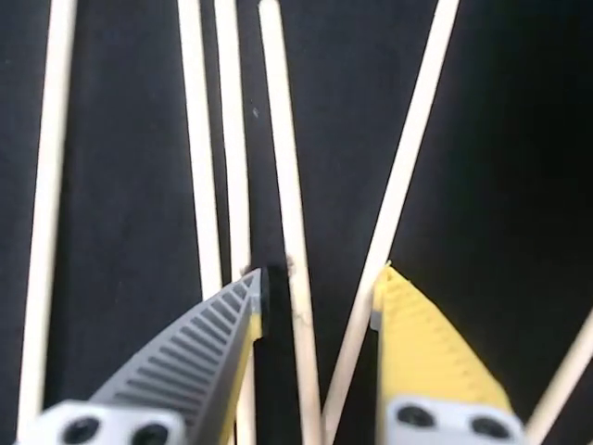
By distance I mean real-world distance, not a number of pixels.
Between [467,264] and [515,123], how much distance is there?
4.4 cm

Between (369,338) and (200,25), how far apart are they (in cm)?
10.5

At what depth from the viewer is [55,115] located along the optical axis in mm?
121

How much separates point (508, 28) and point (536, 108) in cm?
2.5

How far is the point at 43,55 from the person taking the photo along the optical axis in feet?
0.390

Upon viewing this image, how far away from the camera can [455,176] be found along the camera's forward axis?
0.417ft

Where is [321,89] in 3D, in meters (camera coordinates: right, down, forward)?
(0.010, -0.037, 0.123)

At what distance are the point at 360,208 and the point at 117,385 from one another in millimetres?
80

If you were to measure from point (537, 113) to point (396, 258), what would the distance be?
0.196 ft

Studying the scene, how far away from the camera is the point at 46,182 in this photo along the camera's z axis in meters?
0.123

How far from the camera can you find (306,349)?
132 mm

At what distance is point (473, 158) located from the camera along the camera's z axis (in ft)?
0.416

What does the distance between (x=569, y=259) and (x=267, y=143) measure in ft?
0.329

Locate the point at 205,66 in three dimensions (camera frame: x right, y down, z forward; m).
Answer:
(-0.023, -0.043, 0.120)

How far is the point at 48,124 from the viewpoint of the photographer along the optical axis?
121 mm

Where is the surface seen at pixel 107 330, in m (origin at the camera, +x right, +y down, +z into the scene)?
(-0.055, 0.035, 0.129)

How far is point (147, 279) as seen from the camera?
0.420ft

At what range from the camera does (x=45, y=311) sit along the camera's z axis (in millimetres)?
127
